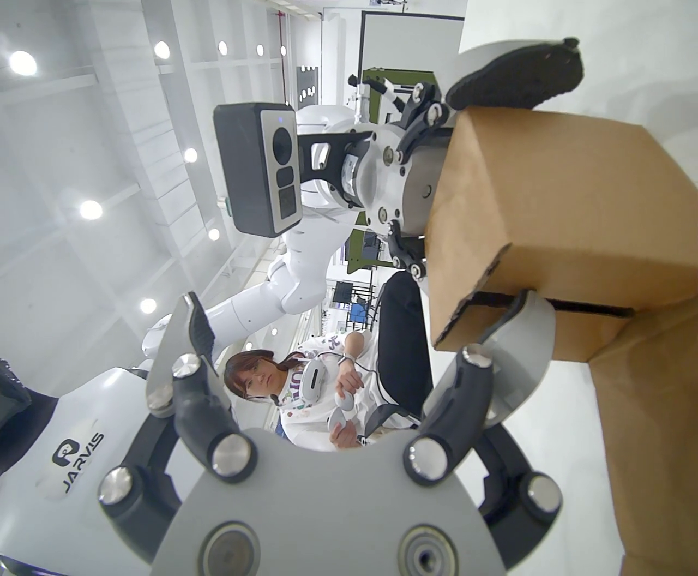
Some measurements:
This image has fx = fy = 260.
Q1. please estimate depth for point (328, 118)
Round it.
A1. 23 centimetres

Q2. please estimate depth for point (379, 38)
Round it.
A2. 114 centimetres

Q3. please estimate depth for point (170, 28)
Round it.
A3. 352 centimetres

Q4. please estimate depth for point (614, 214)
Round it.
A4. 7 centimetres

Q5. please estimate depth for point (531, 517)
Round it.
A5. 5 centimetres

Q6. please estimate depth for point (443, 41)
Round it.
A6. 111 centimetres

